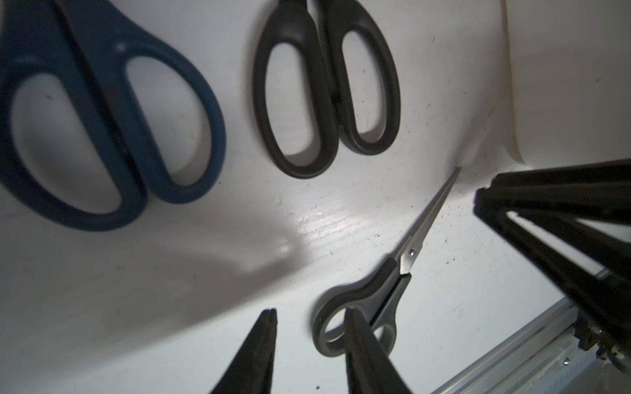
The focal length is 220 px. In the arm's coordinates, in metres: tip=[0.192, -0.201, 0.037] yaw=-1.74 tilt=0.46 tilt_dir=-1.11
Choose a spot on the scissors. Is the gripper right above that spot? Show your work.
Scissors: pixel (290, 26)
Where the gripper would land: (293, 282)
Gap right in the image: about -0.001 m
Gap up in the image: about 0.112 m
Image right, in the arm's axes = (cos(yaw), sin(yaw)) = (cos(-1.74), sin(-1.74)) = (-0.168, -0.986)
Image up, in the arm's axes = (-sin(yaw), cos(yaw)) = (0.986, -0.168)
Move = gap right * image right + gap up * image up = -0.001 * (-0.168, -0.986) + 0.112 * (0.986, -0.168) = (0.111, -0.018) m
New position = tip + move = (0.192, -0.201) + (0.111, -0.018) = (0.303, -0.219) m
Distance to move = sqrt(0.111^2 + (-0.018)^2) = 0.112 m
Lined up (within 0.02 m)? 0.112 >= 0.02, so no
